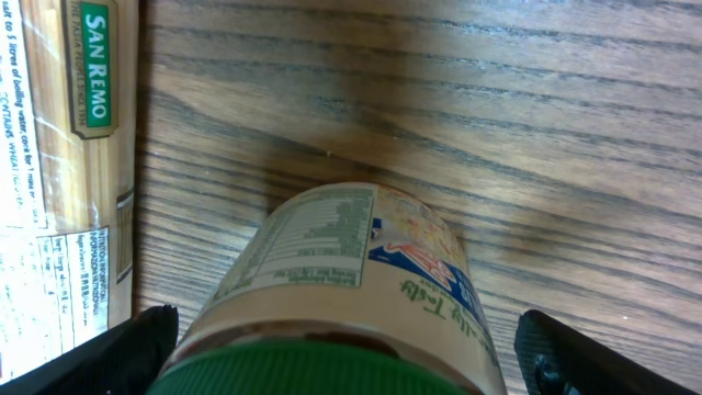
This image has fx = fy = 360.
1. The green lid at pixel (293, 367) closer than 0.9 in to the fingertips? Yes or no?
no
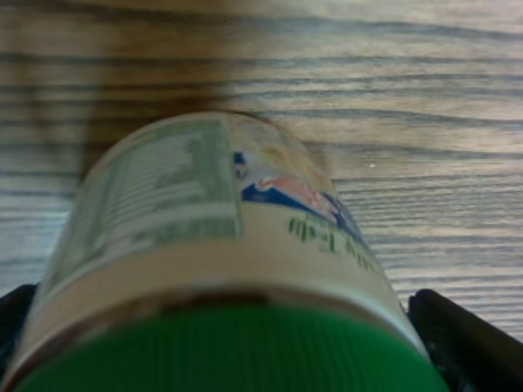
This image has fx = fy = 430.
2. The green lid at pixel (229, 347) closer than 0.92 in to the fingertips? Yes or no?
no
